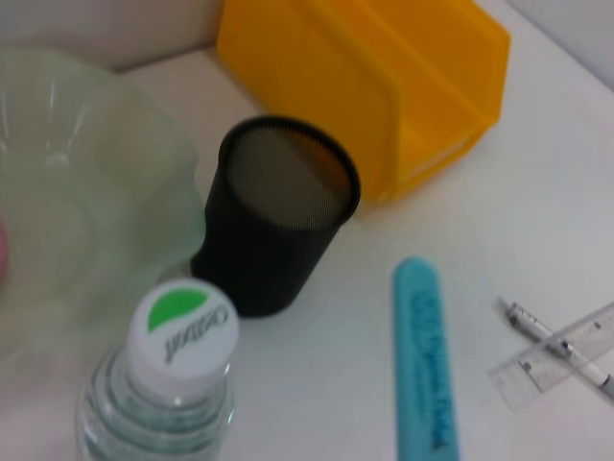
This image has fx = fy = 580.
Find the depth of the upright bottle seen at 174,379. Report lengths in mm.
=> 167
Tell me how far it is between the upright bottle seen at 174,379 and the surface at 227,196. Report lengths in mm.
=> 156
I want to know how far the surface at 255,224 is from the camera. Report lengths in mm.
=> 308
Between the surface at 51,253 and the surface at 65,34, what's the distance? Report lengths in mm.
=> 158
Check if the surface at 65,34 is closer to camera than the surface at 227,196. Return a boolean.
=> False
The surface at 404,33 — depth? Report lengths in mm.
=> 507
